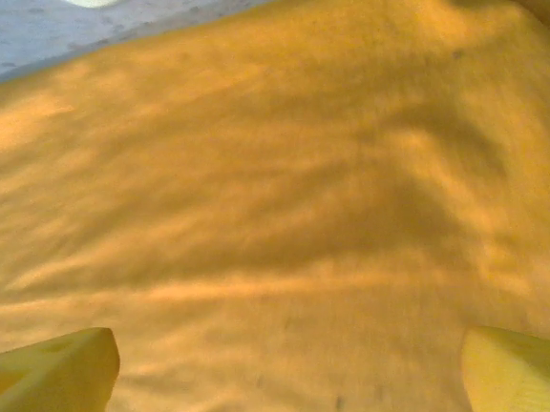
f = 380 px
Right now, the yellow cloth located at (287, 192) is 7.2 centimetres from the gripper tips.
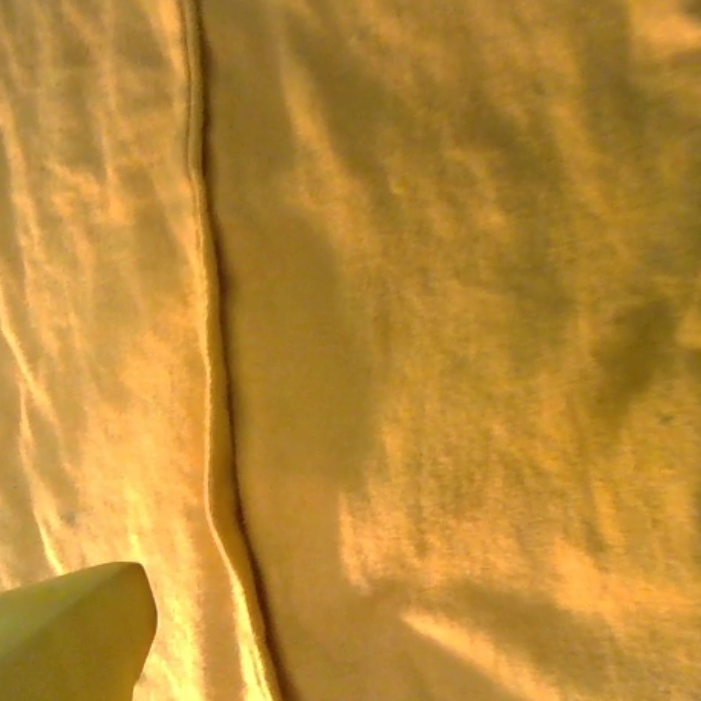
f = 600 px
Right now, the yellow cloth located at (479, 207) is 7.2 centimetres from the gripper tips.
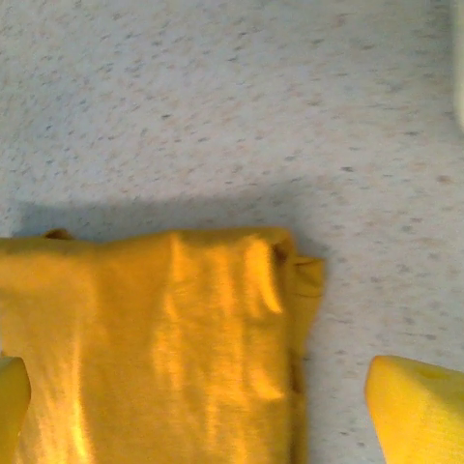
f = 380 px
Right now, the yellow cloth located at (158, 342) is 10.8 centimetres from the gripper tips.
